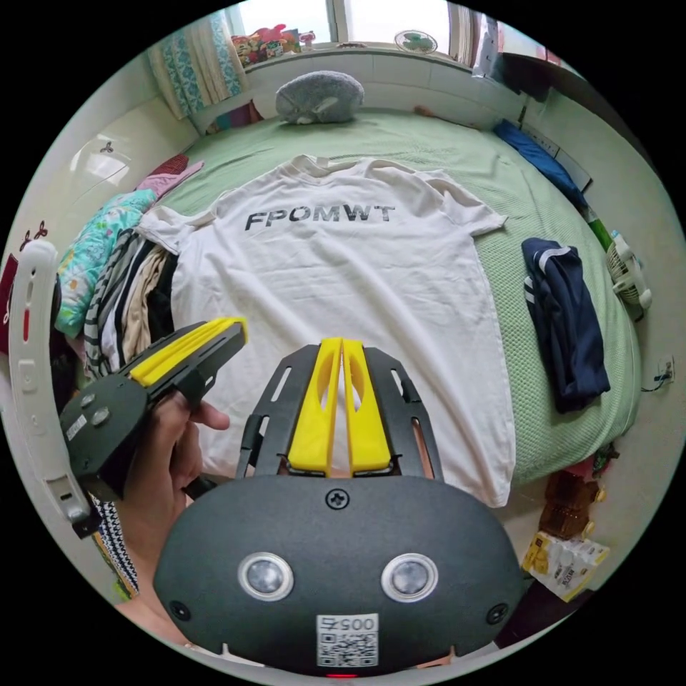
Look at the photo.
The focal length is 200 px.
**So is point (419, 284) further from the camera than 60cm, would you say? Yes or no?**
no

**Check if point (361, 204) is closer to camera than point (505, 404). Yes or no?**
no

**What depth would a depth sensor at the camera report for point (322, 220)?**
32.5cm

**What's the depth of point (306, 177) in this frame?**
35.9cm

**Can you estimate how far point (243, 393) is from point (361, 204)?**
39.1cm

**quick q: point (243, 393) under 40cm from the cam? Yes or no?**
yes

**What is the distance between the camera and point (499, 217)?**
29.3cm

